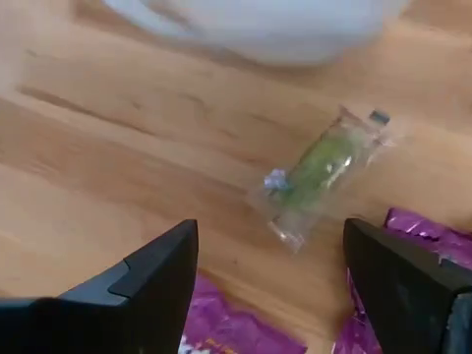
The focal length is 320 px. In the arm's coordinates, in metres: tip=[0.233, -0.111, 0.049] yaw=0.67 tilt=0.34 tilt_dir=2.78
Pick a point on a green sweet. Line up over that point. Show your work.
Green sweet: at (321, 172)
Going straight down, the gripper lands at: (287, 204)
Gap right in the image ≈ 0.017 m
Gap up in the image ≈ 0.016 m
Image right, in the arm's axes = (cos(yaw), sin(yaw)) = (cos(0.67), sin(0.67)) = (0.784, 0.621)
Image up, in the arm's axes = (-sin(yaw), cos(yaw)) = (-0.621, 0.784)
Move = gap right × image right + gap up × image up = 0.017 × (0.784, 0.621) + 0.016 × (-0.621, 0.784) = (0.003, 0.023) m
New position = tip + move = (0.233, -0.111) + (0.003, 0.023) = (0.236, -0.088) m
Length of the move = √(0.003² + 0.023²) = 0.023 m
Lined up before the move (within 0.02 m)? 0.023 ≥ 0.02, so no
